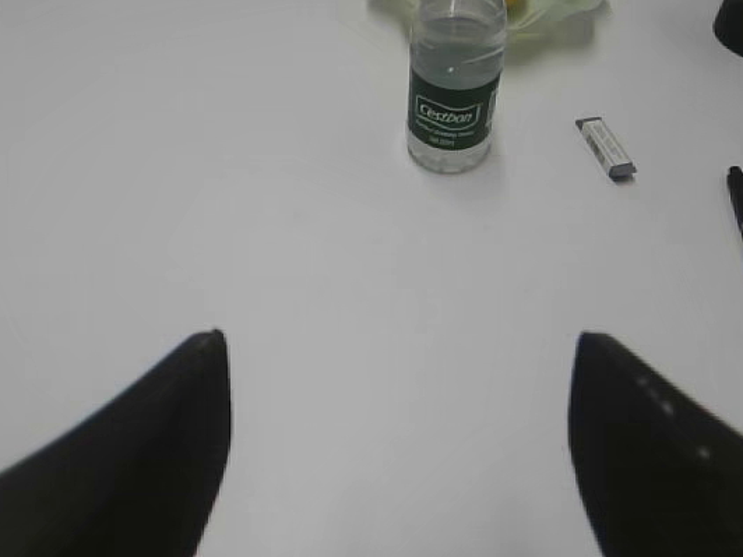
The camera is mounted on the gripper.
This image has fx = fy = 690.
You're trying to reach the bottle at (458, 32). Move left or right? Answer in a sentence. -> To grasp the bottle at (458, 32), the jaws have to slide right.
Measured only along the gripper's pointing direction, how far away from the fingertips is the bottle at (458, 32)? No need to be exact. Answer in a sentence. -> Along where the gripper points, the separation between its tips and the bottle at (458, 32) is 0.31 m.
